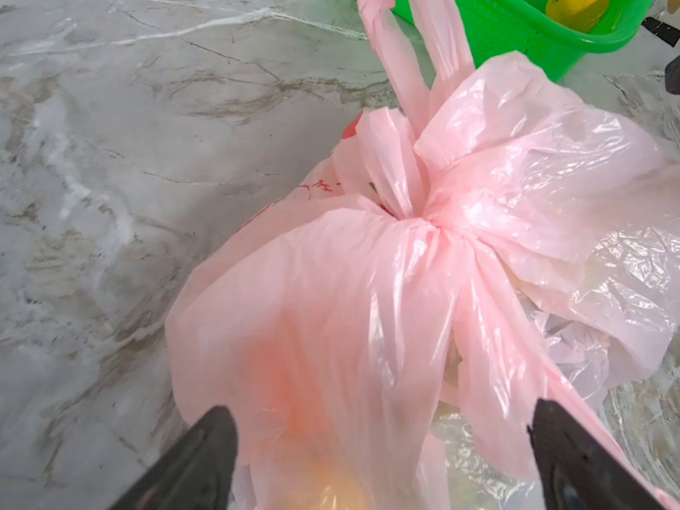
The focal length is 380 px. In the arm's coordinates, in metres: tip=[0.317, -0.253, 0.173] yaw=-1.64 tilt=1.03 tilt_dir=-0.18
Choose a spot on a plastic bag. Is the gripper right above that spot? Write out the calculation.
Plastic bag: pixel (481, 198)
Going straight down, the gripper lands at: (337, 441)
Gap right in the image ≈ 0.037 m
Gap up in the image ≈ 0.071 m
Image right, in the arm's axes = (cos(yaw), sin(yaw)) = (cos(-1.64), sin(-1.64)) = (-0.069, -0.998)
Image up, in the arm's axes = (-sin(yaw), cos(yaw)) = (0.998, -0.069)
Move = gap right · image right + gap up · image up = 0.037 · (-0.069, -0.998) + 0.071 · (0.998, -0.069) = (0.068, -0.042) m
New position = tip + move = (0.317, -0.253) + (0.068, -0.042) = (0.385, -0.295) m
Length of the move = √(0.068² + (-0.042)²) = 0.080 m
Lined up (within 0.02 m)? 0.080 ≥ 0.02, so no
